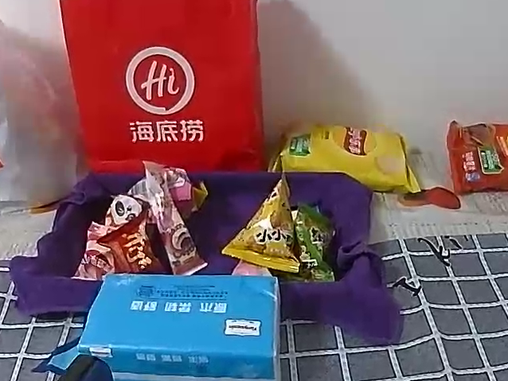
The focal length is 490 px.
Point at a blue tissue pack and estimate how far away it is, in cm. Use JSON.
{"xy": [164, 332], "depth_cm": 34.8}
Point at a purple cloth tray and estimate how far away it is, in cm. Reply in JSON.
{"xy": [358, 300], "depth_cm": 42.2}
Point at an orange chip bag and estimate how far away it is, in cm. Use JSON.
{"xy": [491, 157], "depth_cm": 63.3}
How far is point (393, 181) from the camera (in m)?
0.606
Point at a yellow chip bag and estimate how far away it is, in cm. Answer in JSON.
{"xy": [372, 157], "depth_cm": 62.3}
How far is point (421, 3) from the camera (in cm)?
61.0
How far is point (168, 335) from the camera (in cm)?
34.7
